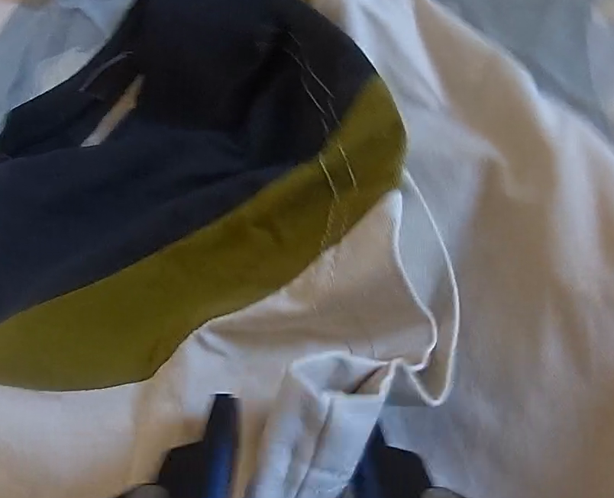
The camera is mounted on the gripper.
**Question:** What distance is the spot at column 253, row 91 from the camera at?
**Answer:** About 16.3 centimetres

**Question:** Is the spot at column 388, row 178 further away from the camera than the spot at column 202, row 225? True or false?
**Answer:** False

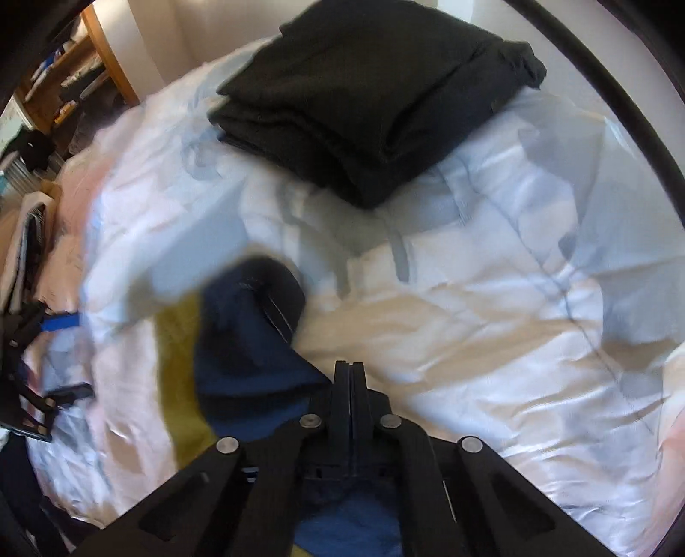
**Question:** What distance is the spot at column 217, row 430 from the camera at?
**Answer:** About 10.7 centimetres

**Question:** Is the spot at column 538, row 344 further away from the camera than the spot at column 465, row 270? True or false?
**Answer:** False

